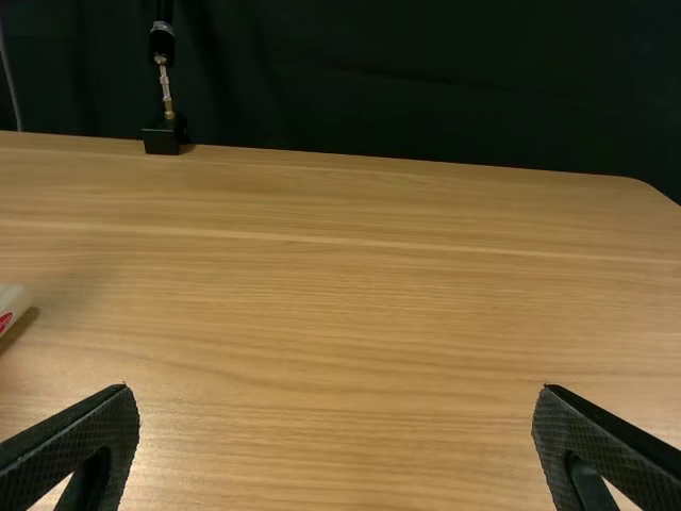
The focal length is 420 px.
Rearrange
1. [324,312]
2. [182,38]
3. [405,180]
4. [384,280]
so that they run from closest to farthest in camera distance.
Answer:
[324,312]
[384,280]
[405,180]
[182,38]

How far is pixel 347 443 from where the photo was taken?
24.3 centimetres

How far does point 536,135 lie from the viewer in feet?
2.176

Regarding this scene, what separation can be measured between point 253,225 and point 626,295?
368mm

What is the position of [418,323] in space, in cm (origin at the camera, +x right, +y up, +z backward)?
(6.8, -5.3, -33.1)

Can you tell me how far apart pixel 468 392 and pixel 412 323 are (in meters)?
0.070

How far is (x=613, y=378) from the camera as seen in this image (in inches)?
11.80

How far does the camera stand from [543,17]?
578mm

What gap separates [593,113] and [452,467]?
62.8 centimetres

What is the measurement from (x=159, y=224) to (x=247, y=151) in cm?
21.5

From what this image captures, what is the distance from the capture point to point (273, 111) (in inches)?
26.80

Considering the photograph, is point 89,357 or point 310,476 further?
point 89,357

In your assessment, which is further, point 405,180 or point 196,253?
point 405,180

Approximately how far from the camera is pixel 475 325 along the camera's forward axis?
33.4 cm

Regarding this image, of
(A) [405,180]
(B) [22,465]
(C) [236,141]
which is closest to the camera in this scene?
(B) [22,465]

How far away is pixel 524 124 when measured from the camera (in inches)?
25.78

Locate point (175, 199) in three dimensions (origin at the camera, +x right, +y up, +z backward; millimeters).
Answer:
(-179, 65, -465)

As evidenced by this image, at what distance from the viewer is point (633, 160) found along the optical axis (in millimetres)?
669

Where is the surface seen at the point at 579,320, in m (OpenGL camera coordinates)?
(0.209, -0.054, -0.348)

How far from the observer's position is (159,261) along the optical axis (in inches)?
14.60

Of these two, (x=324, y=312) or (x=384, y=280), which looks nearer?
(x=324, y=312)

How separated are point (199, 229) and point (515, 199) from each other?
1.278ft

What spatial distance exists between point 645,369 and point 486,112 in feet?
1.527
